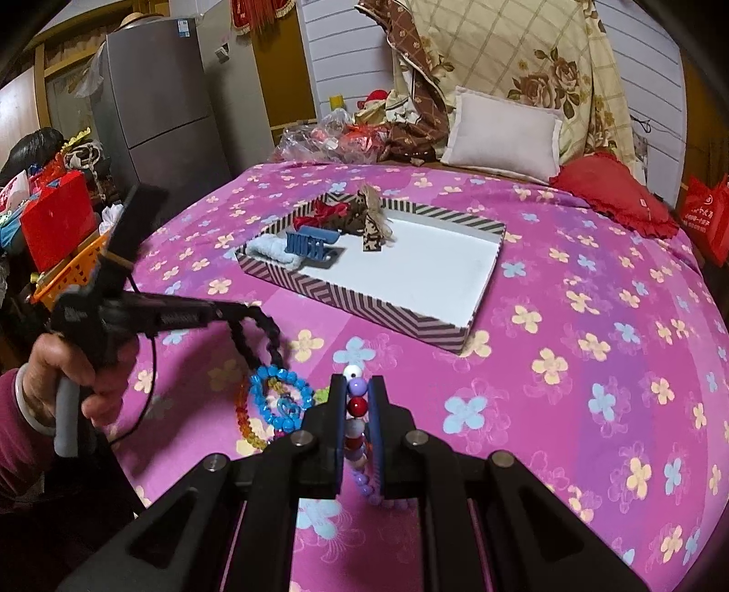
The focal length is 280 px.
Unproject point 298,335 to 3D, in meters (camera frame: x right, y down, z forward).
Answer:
(-0.070, 0.042, 0.288)

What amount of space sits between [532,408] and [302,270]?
1.056 feet

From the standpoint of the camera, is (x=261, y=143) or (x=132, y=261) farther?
(x=261, y=143)

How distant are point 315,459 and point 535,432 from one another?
0.197 m

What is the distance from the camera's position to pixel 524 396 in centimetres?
20.3

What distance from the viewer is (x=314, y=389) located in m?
0.236

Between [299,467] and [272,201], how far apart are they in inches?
26.36

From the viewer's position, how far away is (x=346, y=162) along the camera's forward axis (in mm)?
917

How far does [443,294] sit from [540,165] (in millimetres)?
735

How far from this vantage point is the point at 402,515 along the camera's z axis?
146 mm

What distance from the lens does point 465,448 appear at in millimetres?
179

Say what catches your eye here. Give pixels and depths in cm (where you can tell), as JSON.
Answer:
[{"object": "red cushion", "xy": [612, 193]}, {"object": "pink flowered sheet", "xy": [548, 346], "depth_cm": 23.7}, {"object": "white pillow", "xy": [502, 131], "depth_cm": 74.1}, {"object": "multicoloured bead strand", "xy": [357, 401]}, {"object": "striped tray", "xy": [365, 303], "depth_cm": 27.3}]

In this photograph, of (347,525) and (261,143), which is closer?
(347,525)

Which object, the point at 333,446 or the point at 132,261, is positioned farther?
the point at 132,261

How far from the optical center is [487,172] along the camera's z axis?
786mm

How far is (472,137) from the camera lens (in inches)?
31.07

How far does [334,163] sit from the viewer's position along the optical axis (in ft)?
2.815

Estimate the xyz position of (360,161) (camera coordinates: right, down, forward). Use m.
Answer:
(-0.011, -0.460, 0.875)
